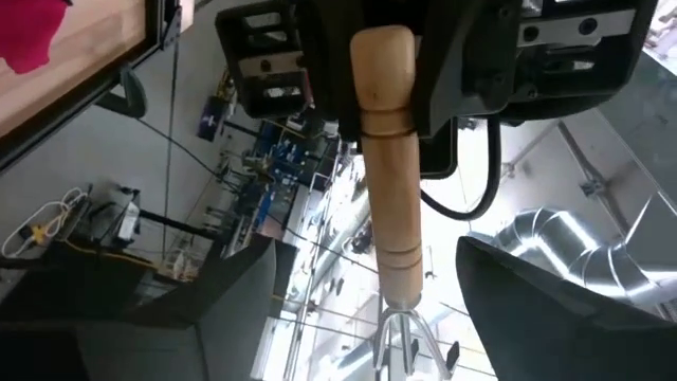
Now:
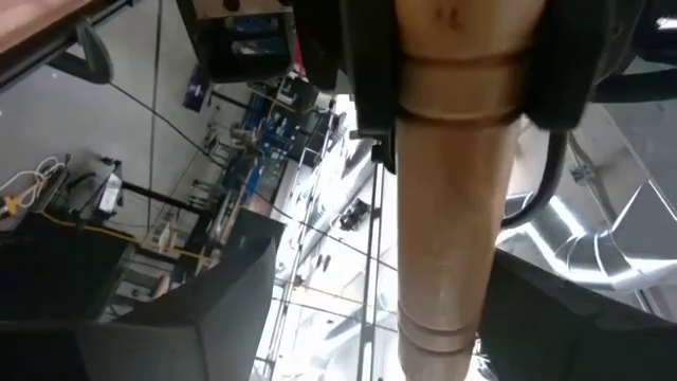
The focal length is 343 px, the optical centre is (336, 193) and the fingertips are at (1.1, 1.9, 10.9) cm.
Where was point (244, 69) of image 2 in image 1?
[273, 108]
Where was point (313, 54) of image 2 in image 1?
[320, 99]
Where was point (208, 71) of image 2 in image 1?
[248, 110]
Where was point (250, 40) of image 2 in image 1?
[275, 87]
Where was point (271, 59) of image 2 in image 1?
[291, 100]
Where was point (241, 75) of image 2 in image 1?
[270, 112]
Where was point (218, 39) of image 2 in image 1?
[254, 88]
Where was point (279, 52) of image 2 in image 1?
[297, 95]
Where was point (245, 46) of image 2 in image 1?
[272, 91]
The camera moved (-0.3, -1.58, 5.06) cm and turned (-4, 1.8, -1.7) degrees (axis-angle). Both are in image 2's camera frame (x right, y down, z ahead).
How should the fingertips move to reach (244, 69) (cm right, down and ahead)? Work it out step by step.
Same point in image 1: (273, 108)
Lens distortion: small
Corrected for the turn = (273, 108) rotated by (4, -1.8, 1.7) degrees = (263, 79)
Parallax in x = 263 - 244 = 19 px
Pixels from centre = 263 - 336 = -73 px
Depth = (focal length · move right - pixels from centre · move ahead) / parallax = (343 · (-0.3) - (-73) · 5.06) / 19 = (-102.9 - (-369.38)) / 19 = 266.48 / 19 = 14.0 cm
Right of the camera = (x - centre x) · depth / focal length = (244 - 336) · 14.0 / 343 = -3.8 cm
Down from the camera = (y - centre y) · depth / focal length = (69 - 193) · 14.0 / 343 = -5.1 cm
Offset = (right, down, depth) - fingertips = (-3.8, -5.1, 14.0) - (1.1, 1.9, 10.9) = (-4.9, -7.0, 3.1) cm
Is that point where the fingertips would close? no
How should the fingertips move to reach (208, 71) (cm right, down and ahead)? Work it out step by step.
Same point in image 1: (248, 110)
Lens distortion: small
Corrected for the turn = (248, 110) rotated by (4, -1.8, 1.7) degrees = (237, 80)
Parallax in x = 237 - 208 = 29 px
Pixels from centre = 237 - 336 = -99 px
Depth = (focal length · move right - pixels from centre · move ahead) / parallax = (343 · (-0.3) - (-99) · 5.06) / 29 = (-102.9 - (-500.94)) / 29 = 398.04 / 29 = 13.7 cm
Right of the camera = (x - centre x) · depth / focal length = (208 - 336) · 13.7 / 343 = -5.1 cm
Down from the camera = (y - centre y) · depth / focal length = (71 - 193) · 13.7 / 343 = -4.9 cm
Offset = (right, down, depth) - fingertips = (-5.1, -4.9, 13.7) - (1.1, 1.9, 10.9) = (-6.2, -6.8, 2.8) cm
Is that point where the fingertips would close? no
